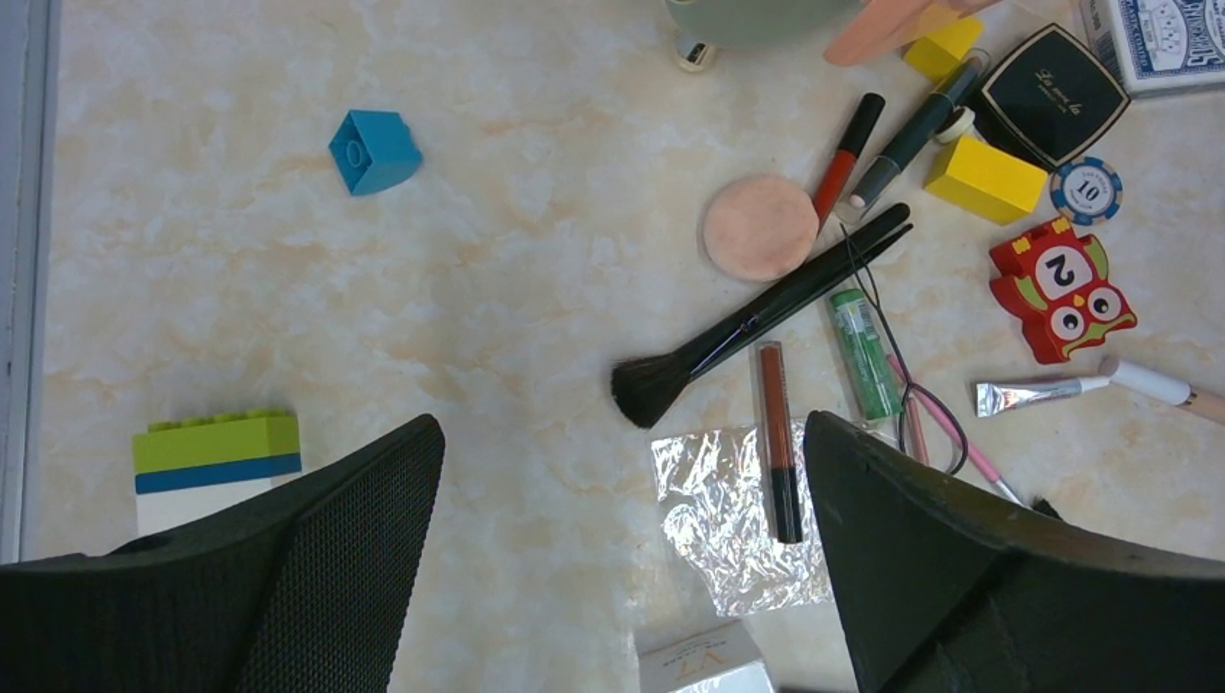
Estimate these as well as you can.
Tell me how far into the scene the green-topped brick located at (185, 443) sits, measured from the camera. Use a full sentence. The green-topped brick located at (185, 443) has a depth from the camera of 29.4 centimetres.
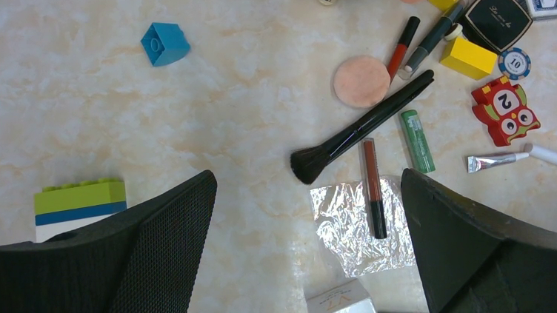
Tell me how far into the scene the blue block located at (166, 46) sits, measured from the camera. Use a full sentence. The blue block located at (166, 46) has a depth from the camera of 31.0 centimetres.
